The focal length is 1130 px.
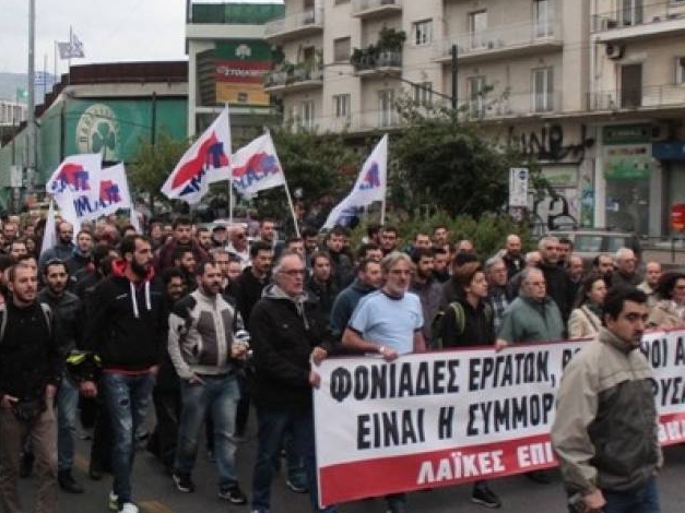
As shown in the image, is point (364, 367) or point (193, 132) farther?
point (193, 132)

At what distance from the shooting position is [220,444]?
7.82 m

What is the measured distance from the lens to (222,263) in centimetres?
868

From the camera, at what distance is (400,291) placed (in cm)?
755

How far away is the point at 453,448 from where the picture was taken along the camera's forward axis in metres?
7.70

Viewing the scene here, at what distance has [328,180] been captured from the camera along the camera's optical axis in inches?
1695

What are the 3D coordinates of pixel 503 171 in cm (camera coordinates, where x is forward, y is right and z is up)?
(3378, 470, 248)

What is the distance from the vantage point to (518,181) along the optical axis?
25600mm

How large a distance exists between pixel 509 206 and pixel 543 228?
1025cm

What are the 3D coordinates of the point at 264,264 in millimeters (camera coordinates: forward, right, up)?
(9598, -660, -70)

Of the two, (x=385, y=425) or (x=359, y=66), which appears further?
(x=359, y=66)

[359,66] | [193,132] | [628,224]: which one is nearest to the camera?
[628,224]

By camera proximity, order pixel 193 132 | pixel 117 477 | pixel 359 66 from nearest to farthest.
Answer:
pixel 117 477
pixel 359 66
pixel 193 132

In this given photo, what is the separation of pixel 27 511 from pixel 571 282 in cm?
583

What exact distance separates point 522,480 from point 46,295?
3.75m

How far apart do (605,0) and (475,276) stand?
36.6m

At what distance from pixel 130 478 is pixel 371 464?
163cm

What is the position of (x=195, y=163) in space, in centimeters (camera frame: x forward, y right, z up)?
(1492, -195, 123)

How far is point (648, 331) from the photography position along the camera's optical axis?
888 cm

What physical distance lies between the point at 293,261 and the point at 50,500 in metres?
2.08

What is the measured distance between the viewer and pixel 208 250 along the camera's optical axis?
12593mm

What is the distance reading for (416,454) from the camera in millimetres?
7495
